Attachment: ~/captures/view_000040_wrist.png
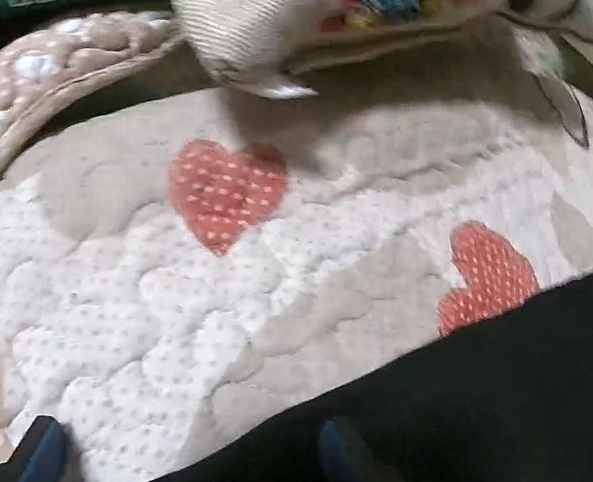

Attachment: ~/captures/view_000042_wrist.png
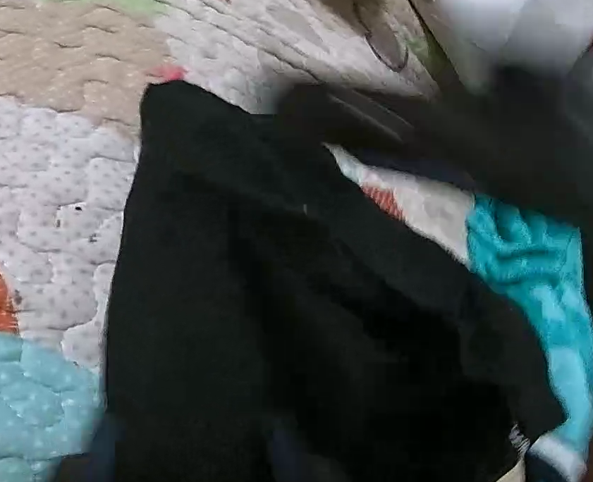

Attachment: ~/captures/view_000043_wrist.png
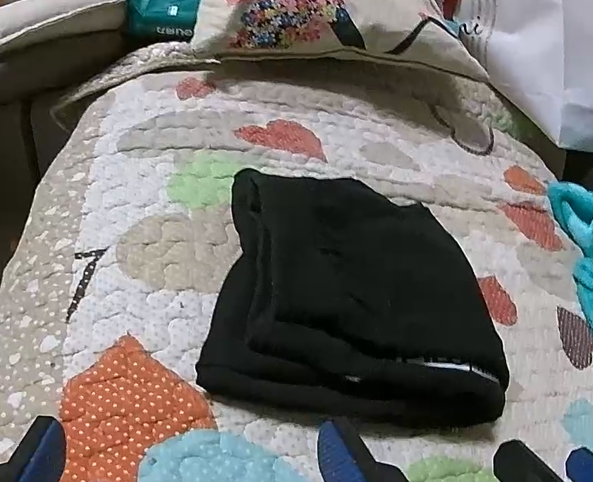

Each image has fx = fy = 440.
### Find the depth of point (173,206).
326 millimetres

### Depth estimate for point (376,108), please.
548 millimetres

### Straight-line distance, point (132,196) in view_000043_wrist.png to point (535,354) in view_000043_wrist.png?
367 millimetres

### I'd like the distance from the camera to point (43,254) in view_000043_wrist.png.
286 millimetres

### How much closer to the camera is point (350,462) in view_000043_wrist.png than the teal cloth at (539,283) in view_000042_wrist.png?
297 millimetres

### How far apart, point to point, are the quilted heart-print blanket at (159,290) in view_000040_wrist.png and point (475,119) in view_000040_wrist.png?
210 millimetres

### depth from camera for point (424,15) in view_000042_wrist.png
618 millimetres

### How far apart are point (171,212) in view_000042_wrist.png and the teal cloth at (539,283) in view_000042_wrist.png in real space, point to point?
381 millimetres

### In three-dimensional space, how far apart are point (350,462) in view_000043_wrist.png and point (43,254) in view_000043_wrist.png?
283 millimetres

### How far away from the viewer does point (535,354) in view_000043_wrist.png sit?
333 millimetres

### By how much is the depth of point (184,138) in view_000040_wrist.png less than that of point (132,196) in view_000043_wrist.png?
170 millimetres

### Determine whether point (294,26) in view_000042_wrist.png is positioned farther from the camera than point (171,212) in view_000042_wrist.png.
yes

